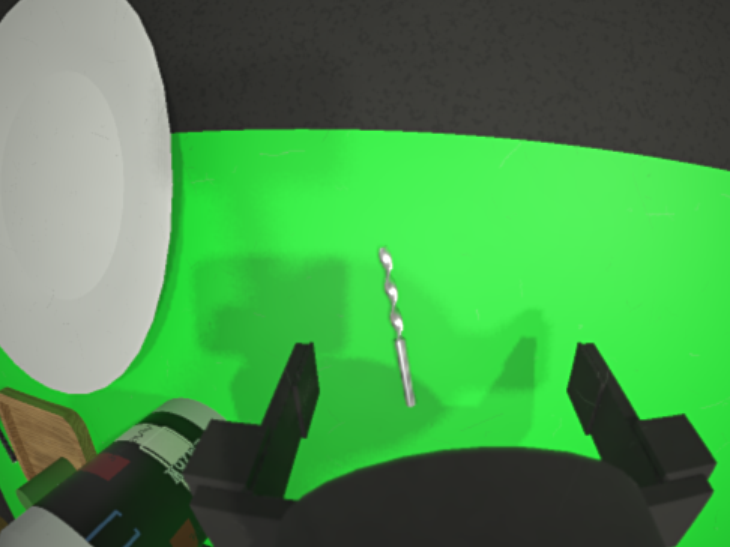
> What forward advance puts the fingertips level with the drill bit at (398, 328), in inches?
Roughly 1.3 inches ahead of the tips.
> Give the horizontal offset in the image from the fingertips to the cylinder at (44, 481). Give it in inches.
Roughly 9.8 inches left for the cylinder at (44, 481).
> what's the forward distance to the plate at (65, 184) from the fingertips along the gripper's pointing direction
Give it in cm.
6.5 centimeters.
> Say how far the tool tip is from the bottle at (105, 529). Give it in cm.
About 12.7 centimeters from the bottle at (105, 529).
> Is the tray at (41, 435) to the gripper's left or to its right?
That's left.
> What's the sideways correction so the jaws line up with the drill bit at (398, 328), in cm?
Best guess: 1.5 centimeters left.
